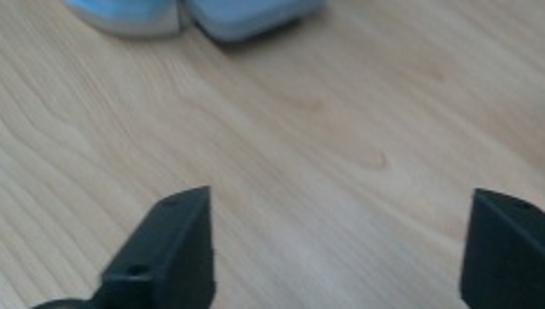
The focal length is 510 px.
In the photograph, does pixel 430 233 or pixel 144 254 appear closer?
pixel 144 254

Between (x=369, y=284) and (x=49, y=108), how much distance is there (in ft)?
0.538

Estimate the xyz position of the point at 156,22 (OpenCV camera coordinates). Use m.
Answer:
(-0.056, -0.064, 0.254)

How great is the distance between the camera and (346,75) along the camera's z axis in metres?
0.256

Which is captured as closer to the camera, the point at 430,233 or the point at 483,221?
the point at 483,221

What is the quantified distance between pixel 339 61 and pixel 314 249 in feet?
0.355

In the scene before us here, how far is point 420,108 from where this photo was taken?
0.244m

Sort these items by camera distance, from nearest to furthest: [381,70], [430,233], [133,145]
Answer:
[430,233], [133,145], [381,70]

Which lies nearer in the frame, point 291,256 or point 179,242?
point 179,242

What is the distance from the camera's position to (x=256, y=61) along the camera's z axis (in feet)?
0.852

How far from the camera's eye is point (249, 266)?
7.54 inches

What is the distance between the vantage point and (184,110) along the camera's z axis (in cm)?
23.9

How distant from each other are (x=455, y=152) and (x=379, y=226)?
2.20 inches

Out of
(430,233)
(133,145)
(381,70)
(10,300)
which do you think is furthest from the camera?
(381,70)

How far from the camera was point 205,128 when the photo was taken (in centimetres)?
23.2

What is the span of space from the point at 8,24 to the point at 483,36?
0.826 ft

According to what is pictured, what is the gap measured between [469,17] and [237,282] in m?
0.201

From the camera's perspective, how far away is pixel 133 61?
0.257 m

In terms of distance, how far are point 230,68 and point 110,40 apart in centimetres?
6.5

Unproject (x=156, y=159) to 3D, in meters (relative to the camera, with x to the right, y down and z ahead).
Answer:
(-0.050, 0.002, 0.222)

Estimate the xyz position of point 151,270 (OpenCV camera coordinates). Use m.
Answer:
(-0.017, 0.017, 0.072)

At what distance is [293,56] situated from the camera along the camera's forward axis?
0.863 ft

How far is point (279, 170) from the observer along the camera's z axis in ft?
0.719
